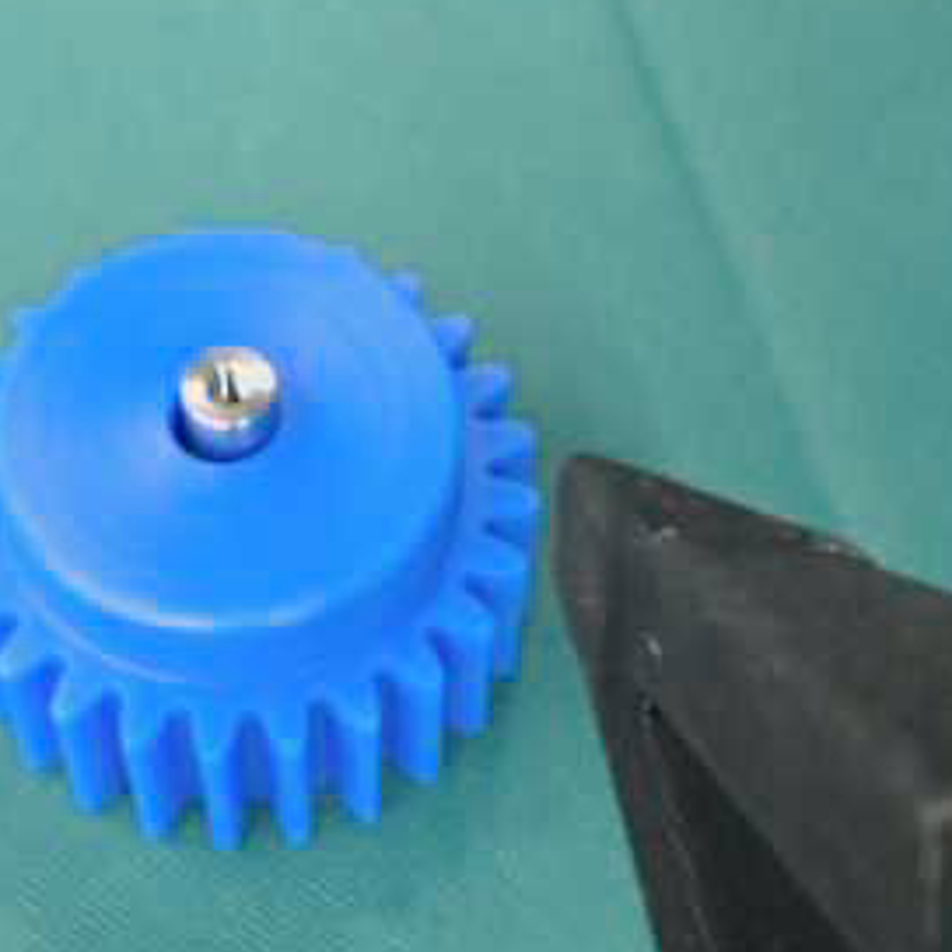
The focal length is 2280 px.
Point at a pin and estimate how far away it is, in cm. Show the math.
Position in the image: (222, 400)
Edges: (227, 348), (227, 460)
Size in the image = 460 − 348 = 112 px
Actual size ≈ 1.4 cm
Depth = focal length × actual size / size in the image = 2280 × 1.4 / 112 = 28.5 cm
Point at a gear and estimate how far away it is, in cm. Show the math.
Position in the image: (232, 526)
Edges: (221, 231), (250, 832)
Size in the image = √((250 − 221)² + (832 − 231)²) = 602 px
Actual size ≈ 7.9 cm
Depth = focal length × actual size / size in the image = 2280 × 7.9 / 602 = 29.9 cm
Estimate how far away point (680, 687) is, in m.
0.13
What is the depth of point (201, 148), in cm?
36.0
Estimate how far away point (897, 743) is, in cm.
10.3
